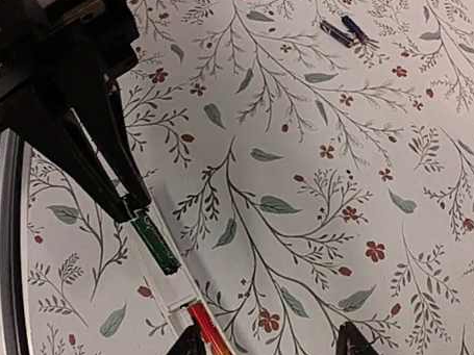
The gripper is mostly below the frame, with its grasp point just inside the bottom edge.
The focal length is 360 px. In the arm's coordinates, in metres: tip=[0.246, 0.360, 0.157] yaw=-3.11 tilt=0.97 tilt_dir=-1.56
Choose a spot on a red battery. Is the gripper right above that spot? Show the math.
Red battery: at (211, 335)
Spot straight below the gripper: (263, 343)
Error right in the picture ≈ -0.033 m
Error up in the picture ≈ 0.005 m
Picture right, in the arm's axes = (cos(yaw), sin(yaw)) = (cos(-3.11), sin(-3.11)) = (-1.000, -0.032)
Picture up, in the arm's axes = (-sin(yaw), cos(yaw)) = (0.032, -1.000)
Move = error right × picture right + error up × picture up = -0.033 × (-1.000, -0.032) + 0.005 × (0.032, -1.000) = (0.033, -0.004) m
Goal = tip + move = (0.246, 0.360) + (0.033, -0.004) = (0.279, 0.356) m
Length of the move = √(0.033² + (-0.004)²) = 0.033 m
Lined up (within 0.02 m)? 0.033 ≥ 0.02, so no
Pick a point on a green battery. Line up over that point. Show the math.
Green battery: at (149, 232)
Spot straight below the gripper: (263, 343)
Error right in the picture ≈ -0.054 m
Error up in the picture ≈ 0.049 m
Picture right, in the arm's axes = (cos(yaw), sin(yaw)) = (cos(-3.11), sin(-3.11)) = (-1.000, -0.032)
Picture up, in the arm's axes = (-sin(yaw), cos(yaw)) = (0.032, -1.000)
Move = error right × picture right + error up × picture up = -0.054 × (-1.000, -0.032) + 0.049 × (0.032, -1.000) = (0.056, -0.047) m
Goal = tip + move = (0.246, 0.360) + (0.056, -0.047) = (0.302, 0.313) m
Length of the move = √(0.056² + (-0.047)²) = 0.073 m
Already lined up (within 0.02 m)? 0.073 ≥ 0.02, so no
